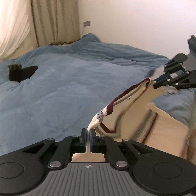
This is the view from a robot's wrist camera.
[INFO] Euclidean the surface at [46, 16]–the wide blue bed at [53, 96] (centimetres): 151.0
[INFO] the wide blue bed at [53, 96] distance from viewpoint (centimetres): 52.5
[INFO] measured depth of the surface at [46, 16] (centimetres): 122.2
